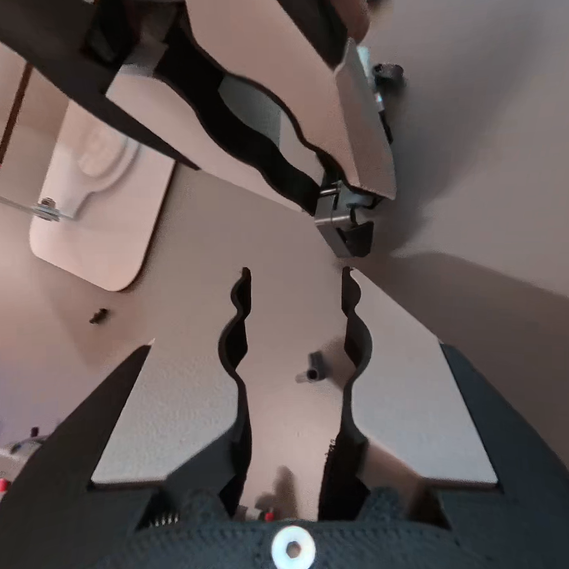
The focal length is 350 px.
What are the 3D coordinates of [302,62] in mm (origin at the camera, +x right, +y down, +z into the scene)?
(5, -59, 98)

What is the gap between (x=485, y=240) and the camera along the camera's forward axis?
15.8cm

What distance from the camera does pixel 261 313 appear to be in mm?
209

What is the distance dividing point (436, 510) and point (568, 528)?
2.0 centimetres

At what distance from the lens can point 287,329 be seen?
19.8 cm

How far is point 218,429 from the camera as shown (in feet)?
0.226

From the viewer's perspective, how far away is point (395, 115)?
0.628 ft

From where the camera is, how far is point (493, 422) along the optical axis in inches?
2.69

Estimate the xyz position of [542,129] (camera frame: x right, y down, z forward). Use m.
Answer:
(0.114, -0.067, 0.155)

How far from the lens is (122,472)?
62mm

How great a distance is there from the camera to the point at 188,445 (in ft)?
0.216

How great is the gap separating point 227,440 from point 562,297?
0.147 m

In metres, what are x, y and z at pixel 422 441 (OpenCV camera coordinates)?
(0.027, 0.031, 0.065)

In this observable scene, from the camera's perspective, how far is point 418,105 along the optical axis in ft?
0.612
